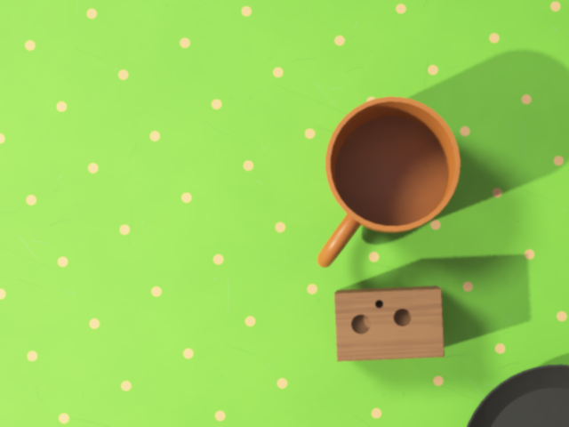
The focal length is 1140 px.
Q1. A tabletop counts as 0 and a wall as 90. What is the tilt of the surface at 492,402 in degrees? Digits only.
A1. 48

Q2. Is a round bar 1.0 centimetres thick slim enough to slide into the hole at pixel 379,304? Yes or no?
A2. No.

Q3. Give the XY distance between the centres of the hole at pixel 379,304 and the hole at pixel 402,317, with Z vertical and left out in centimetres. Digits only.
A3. 1.7

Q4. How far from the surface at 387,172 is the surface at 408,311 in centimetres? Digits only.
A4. 10.2

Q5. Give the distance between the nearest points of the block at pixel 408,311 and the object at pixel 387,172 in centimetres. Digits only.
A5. 1.7

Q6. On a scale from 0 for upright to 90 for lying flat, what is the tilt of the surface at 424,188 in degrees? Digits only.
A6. 90

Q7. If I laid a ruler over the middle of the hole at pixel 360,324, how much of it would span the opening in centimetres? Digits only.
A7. 1.2

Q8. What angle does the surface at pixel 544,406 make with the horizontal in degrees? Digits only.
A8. 0

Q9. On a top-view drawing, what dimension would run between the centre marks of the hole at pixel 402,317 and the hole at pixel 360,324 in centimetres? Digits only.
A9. 2.6

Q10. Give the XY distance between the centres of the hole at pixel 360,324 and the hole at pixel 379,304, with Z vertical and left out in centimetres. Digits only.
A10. 1.7

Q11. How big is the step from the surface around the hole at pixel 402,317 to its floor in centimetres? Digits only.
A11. 0.9

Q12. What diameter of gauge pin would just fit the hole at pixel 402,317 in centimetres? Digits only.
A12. 1.1

